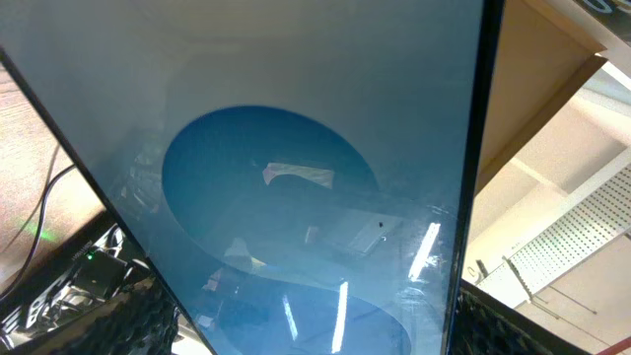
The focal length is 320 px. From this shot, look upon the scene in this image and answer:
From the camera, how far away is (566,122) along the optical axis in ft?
7.132

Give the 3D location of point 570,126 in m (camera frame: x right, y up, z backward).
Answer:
(1.749, 0.353, -2.180)

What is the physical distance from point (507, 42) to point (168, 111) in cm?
95.2

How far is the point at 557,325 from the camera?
2333mm

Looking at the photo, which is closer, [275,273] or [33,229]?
[275,273]

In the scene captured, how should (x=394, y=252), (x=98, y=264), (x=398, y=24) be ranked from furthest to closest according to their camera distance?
(x=98, y=264)
(x=394, y=252)
(x=398, y=24)

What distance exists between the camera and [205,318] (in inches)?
3.90

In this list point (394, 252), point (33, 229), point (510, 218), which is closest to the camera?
point (394, 252)

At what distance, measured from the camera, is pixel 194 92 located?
6.1cm

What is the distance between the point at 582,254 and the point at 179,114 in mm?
2903

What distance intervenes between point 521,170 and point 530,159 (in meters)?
0.140

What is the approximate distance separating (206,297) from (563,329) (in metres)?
3.107

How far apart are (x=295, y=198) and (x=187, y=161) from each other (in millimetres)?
25

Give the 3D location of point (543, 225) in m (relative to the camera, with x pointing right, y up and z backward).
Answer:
(1.783, -0.370, -2.486)

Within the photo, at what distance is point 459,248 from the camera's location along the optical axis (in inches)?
2.83

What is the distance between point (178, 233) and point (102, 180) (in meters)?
0.022

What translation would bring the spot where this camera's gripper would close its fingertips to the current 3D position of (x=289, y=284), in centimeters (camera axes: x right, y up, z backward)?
(-0.6, 0.4, 0.7)

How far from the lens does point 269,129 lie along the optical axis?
0.063 meters

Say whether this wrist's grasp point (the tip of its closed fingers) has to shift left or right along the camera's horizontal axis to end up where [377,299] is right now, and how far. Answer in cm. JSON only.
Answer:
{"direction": "right", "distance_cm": 1.8}

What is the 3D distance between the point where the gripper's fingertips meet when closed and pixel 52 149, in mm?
370

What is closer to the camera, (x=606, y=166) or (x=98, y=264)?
(x=98, y=264)

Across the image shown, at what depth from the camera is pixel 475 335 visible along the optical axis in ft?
0.260

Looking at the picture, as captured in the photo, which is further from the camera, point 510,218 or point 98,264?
point 510,218

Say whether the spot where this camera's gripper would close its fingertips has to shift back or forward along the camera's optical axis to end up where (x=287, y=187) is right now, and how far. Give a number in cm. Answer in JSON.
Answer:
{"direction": "back", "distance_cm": 2.5}

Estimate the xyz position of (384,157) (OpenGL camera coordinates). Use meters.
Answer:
(0.013, 0.004, -0.063)

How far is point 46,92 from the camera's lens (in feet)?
0.208

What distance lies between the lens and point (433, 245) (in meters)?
0.073
